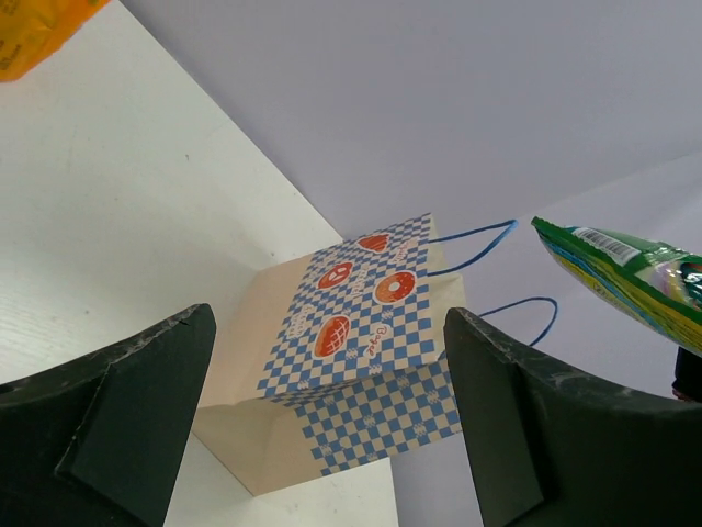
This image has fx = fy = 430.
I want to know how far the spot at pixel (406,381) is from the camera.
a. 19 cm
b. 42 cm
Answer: b
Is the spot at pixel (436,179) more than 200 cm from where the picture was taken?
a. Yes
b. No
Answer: b
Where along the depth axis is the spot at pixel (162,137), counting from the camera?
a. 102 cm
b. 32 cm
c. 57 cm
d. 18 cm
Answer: c
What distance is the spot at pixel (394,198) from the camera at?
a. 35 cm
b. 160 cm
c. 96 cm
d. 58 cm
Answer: c
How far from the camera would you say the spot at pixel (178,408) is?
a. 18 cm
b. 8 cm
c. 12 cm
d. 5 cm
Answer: c
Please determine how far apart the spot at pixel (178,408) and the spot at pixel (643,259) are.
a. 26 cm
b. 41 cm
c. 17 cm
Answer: a
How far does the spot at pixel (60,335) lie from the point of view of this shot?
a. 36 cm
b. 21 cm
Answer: a
